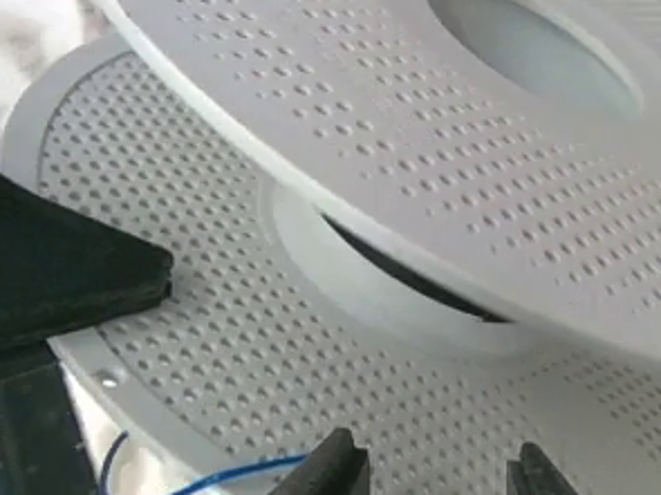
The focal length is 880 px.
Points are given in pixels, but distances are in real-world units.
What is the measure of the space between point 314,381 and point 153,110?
0.286 feet

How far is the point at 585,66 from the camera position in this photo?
0.697 ft

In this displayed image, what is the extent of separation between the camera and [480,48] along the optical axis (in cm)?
21.1

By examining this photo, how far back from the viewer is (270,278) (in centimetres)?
19.7

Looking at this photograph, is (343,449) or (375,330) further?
(375,330)

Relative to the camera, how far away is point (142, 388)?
0.164 meters

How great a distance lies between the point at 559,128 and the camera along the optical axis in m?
0.160

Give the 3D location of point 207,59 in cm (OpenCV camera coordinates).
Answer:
(-1.7, -2.6, 12.9)

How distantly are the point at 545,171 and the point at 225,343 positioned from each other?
7.4 cm

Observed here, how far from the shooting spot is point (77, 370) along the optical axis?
16.4 cm

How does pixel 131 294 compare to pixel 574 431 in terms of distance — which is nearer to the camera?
pixel 131 294

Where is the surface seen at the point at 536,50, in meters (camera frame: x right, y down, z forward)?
(0.050, -0.048, 0.216)

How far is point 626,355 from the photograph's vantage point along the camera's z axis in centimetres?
11.6

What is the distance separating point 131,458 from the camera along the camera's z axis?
444mm

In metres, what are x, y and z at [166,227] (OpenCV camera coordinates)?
(-0.035, -0.004, 0.200)

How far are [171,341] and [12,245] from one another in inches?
1.29

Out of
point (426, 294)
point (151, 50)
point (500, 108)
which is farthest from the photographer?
point (426, 294)

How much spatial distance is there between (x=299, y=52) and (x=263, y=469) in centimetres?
7.2

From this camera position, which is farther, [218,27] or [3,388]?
[3,388]

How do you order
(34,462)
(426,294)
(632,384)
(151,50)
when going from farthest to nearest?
(34,462), (632,384), (426,294), (151,50)

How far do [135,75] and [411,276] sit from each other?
98 mm

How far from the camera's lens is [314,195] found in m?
0.118
